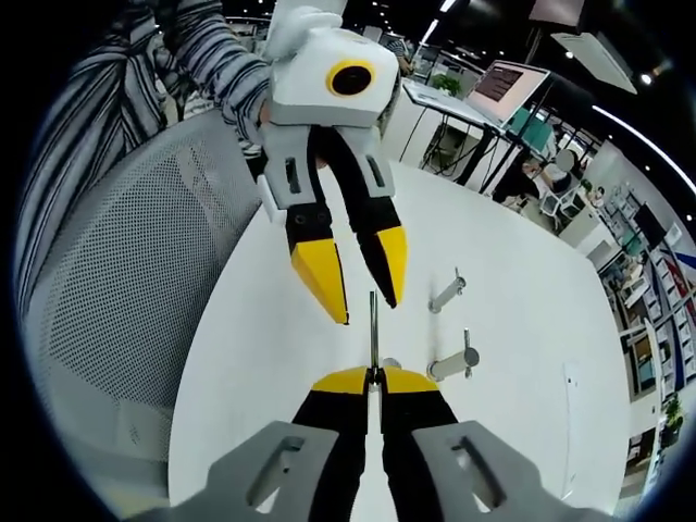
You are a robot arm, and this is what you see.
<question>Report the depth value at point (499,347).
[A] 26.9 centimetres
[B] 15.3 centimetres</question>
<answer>A</answer>
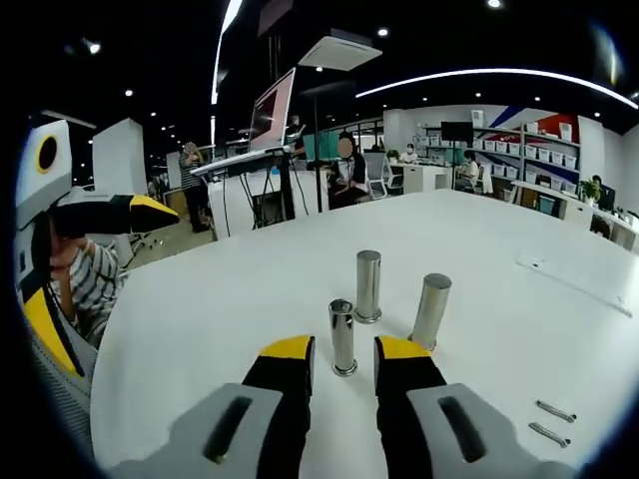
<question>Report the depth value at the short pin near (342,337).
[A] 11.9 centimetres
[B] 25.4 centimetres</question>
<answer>A</answer>
